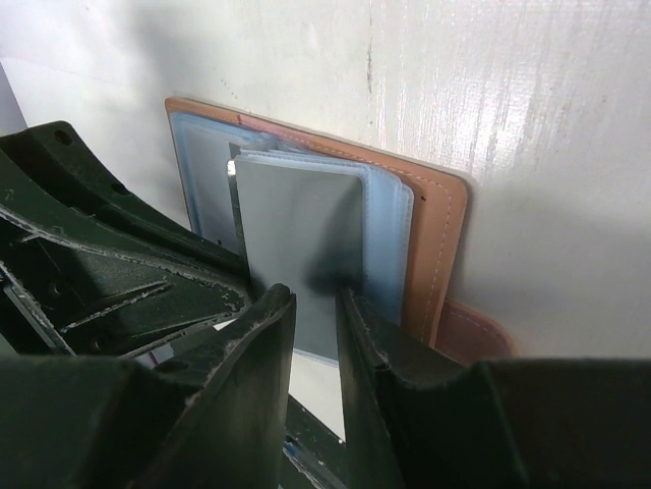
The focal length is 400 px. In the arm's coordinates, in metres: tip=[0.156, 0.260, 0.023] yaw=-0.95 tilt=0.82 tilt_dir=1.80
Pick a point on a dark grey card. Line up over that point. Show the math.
Dark grey card: pixel (301, 214)
Going straight down, the gripper lands at: (326, 284)
Error right in the image: about -0.012 m
Error up in the image: about 0.026 m
Image right, in the arm's axes = (cos(yaw), sin(yaw)) = (cos(-0.95), sin(-0.95)) = (0.582, -0.813)
Image up, in the arm's axes = (-sin(yaw), cos(yaw)) = (0.813, 0.582)
Move = error right * image right + error up * image up = -0.012 * (0.582, -0.813) + 0.026 * (0.813, 0.582) = (0.014, 0.025) m
New position = tip + move = (0.156, 0.260) + (0.014, 0.025) = (0.170, 0.285) m
Length of the move = sqrt(0.014^2 + 0.025^2) = 0.029 m
Lined up to begin with (within 0.02 m)? 0.029 >= 0.02, so no
